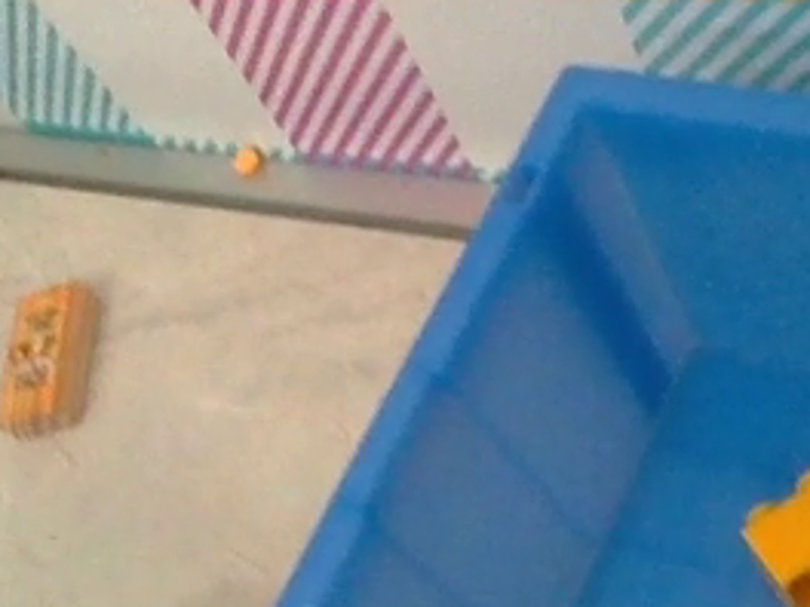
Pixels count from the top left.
Q: If you cut the photo in half but wanted to keep the tan block seen at (47, 357), which half would you keep, left or right?
A: left
Q: To find the tan block seen at (47, 357) in a copy of this photo flipped top-to-bottom, should you look on the right or left?
A: left
